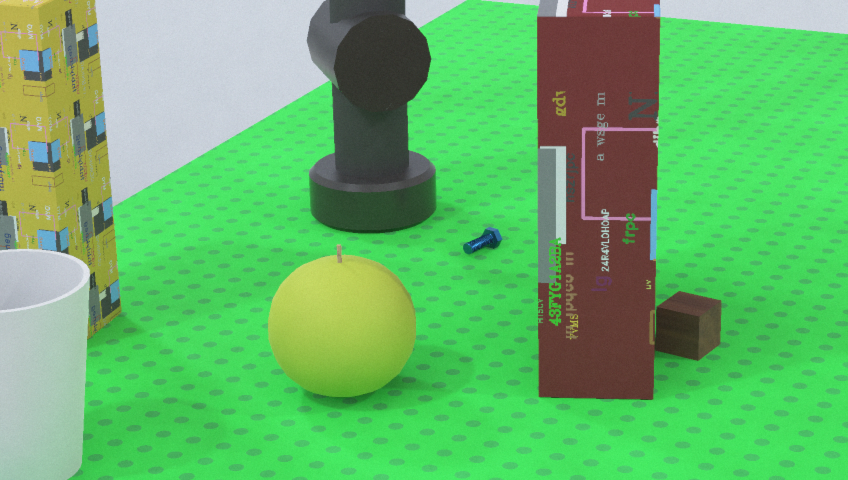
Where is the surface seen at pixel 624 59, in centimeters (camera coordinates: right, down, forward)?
(10.4, -9.3, 104.9)

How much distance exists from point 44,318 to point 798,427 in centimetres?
40.0

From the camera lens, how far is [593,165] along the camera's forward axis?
1072mm

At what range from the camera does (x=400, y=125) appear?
53.81 inches

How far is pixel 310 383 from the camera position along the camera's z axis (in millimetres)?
1107

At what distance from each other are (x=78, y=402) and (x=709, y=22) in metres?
0.96

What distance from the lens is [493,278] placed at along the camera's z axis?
1.29 meters

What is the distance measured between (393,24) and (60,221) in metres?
0.28

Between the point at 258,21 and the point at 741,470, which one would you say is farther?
the point at 258,21

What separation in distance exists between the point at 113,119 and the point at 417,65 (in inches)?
99.20

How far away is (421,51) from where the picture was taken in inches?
52.60

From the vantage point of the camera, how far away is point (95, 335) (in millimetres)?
1220

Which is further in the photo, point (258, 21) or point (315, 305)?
point (258, 21)

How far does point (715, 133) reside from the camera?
1550mm

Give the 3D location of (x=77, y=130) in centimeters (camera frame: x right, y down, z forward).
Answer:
(-20.0, -6.3, 117.5)

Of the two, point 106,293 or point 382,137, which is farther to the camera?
point 382,137

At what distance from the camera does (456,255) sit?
1327mm
